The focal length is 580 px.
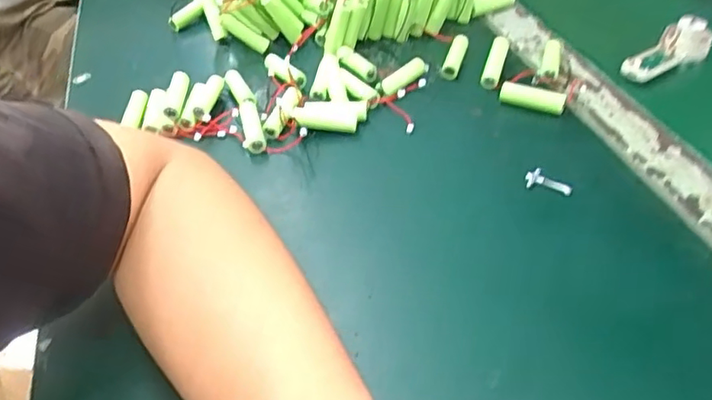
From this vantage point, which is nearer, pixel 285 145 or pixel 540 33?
pixel 285 145

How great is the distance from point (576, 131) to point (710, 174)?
94 mm

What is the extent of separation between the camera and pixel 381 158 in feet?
1.405

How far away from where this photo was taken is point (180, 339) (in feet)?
0.863

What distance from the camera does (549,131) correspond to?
443 millimetres

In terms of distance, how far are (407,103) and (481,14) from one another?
0.179 metres

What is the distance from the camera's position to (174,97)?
0.493 m

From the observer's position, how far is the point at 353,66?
49.6 centimetres

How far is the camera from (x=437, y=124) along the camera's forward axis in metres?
0.453

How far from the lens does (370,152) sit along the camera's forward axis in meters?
0.433

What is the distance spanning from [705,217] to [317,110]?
278mm

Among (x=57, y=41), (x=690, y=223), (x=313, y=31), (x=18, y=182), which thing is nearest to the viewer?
(x=18, y=182)

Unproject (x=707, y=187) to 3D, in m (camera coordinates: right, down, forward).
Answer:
(0.236, -0.009, 0.390)

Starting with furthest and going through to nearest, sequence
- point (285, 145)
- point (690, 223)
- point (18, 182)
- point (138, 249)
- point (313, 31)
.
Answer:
point (313, 31)
point (285, 145)
point (690, 223)
point (138, 249)
point (18, 182)

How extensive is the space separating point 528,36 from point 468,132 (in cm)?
16.8

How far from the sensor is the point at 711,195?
0.382 metres

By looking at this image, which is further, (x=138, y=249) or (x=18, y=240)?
(x=138, y=249)

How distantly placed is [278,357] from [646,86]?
41.6 cm

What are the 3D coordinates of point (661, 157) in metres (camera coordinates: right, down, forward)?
(0.219, -0.030, 0.414)

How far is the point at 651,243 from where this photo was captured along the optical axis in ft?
1.163

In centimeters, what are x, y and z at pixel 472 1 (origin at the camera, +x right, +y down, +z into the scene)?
(11.4, -19.3, 56.2)

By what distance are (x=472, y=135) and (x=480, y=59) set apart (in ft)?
0.338

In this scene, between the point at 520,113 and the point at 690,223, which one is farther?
the point at 520,113
